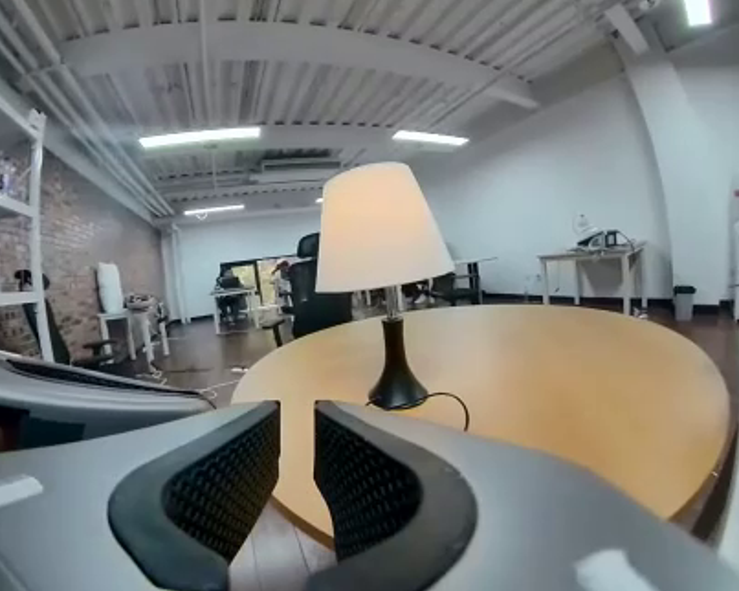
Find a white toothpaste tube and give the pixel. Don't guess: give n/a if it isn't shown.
n/a
Quick one: depth of the lamp at x=382, y=232? In feet, please. Just the number. Don't guess: give n/a if it isn't shown.
1.2
